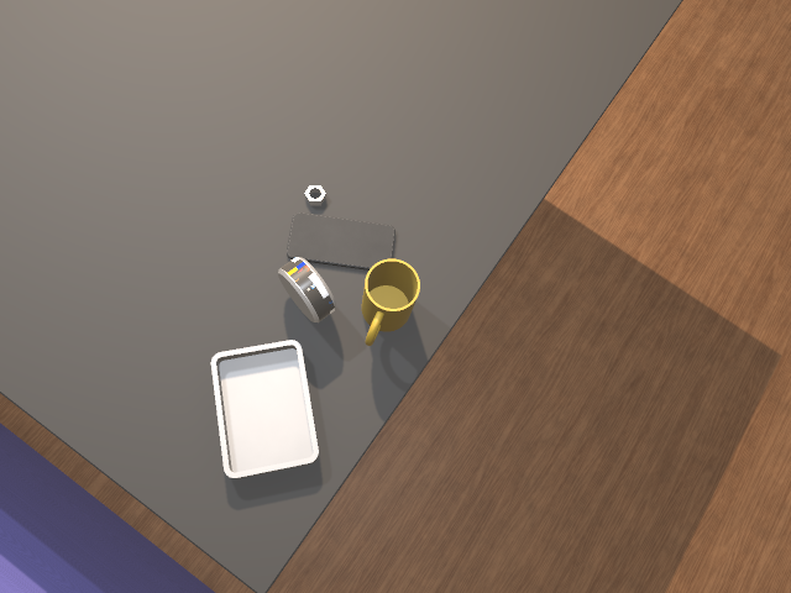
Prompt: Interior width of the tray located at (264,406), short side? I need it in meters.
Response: about 0.101 meters

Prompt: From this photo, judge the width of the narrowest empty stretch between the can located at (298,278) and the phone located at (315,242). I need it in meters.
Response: about 0.023 meters

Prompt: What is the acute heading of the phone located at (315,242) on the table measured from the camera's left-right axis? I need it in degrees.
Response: about 6 degrees

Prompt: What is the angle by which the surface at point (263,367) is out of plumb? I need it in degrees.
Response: about 90 degrees

